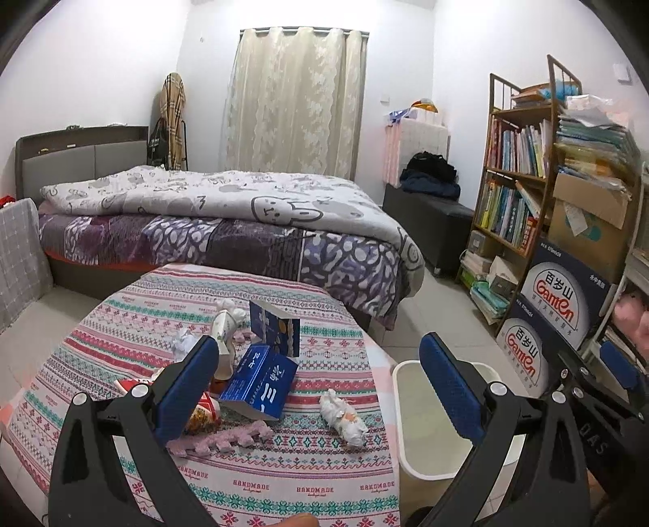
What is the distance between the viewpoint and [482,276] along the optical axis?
40.66 inches

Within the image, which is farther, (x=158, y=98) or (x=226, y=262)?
(x=158, y=98)

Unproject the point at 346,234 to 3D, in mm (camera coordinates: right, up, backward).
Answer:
(75, 96, -692)

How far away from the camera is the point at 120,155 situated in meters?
1.498

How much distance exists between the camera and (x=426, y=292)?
3.881ft

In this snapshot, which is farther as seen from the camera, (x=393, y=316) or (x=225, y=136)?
(x=225, y=136)

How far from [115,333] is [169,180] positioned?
1.575m

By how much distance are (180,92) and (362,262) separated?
2916 mm

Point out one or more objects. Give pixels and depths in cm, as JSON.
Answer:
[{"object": "patterned cloth", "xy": [284, 458], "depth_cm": 23.2}, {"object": "open blue carton", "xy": [260, 383], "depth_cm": 29.3}, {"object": "white cup", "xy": [225, 324], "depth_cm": 32.9}, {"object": "standing blue card box", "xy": [276, 328], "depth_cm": 32.6}, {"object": "pink scrap", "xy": [227, 440], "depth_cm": 23.5}, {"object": "bed", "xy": [227, 227], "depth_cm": 69.0}]

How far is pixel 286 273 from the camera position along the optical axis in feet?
2.153

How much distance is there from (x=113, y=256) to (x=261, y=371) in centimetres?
76.0

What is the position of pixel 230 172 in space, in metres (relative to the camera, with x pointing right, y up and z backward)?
(-0.700, 0.750, -1.771)

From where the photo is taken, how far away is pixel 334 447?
9.97 inches

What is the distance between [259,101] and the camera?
2.200 metres

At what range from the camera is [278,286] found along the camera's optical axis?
592 millimetres

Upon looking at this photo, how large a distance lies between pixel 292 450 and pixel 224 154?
9.314ft

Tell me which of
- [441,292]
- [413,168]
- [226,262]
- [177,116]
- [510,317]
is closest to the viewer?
[226,262]

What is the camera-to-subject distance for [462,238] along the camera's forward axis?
1.201m
